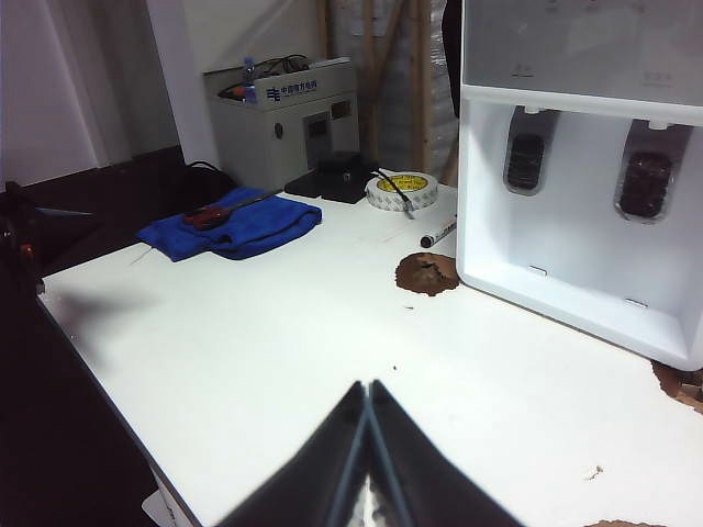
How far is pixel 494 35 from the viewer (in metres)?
0.418

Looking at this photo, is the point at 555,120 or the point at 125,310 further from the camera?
the point at 125,310

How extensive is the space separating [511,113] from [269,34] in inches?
81.20

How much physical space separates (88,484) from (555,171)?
1333mm

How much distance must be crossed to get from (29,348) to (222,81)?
1300 millimetres

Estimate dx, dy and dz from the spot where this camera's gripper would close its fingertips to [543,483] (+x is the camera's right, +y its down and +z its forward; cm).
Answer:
(13.8, 11.6, 25.3)

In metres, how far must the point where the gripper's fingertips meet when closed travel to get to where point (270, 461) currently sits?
0.313

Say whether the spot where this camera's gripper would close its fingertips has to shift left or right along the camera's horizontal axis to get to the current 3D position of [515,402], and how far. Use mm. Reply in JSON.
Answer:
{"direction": "right", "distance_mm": 140}

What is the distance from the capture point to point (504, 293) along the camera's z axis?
0.539 metres

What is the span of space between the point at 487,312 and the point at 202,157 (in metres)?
2.165

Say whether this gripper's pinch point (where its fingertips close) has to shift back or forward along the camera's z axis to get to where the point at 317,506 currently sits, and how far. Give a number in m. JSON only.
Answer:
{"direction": "back", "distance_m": 0.027}

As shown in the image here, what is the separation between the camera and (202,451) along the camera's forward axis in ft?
1.302

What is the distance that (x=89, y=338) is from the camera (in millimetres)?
550

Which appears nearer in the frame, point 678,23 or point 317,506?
point 317,506

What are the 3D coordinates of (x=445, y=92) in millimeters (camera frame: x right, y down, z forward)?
(449, -870, 2561)

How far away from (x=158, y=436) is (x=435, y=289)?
32.2 cm

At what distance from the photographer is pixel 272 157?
2.043 m

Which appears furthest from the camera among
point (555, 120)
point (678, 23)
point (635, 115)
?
point (555, 120)

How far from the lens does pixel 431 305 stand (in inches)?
21.54

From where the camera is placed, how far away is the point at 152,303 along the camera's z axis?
60.3cm

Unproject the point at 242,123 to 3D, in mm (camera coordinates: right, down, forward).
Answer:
(-475, -574, 2062)

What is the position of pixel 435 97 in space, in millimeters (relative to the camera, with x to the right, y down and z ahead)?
(393, -836, 2524)

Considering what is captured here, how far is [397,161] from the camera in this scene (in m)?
2.768

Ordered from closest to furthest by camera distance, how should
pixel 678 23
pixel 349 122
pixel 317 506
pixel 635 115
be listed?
pixel 317 506, pixel 678 23, pixel 635 115, pixel 349 122

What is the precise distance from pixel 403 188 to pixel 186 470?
0.549 meters

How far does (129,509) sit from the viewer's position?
118.6 cm

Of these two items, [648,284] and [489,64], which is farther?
[648,284]
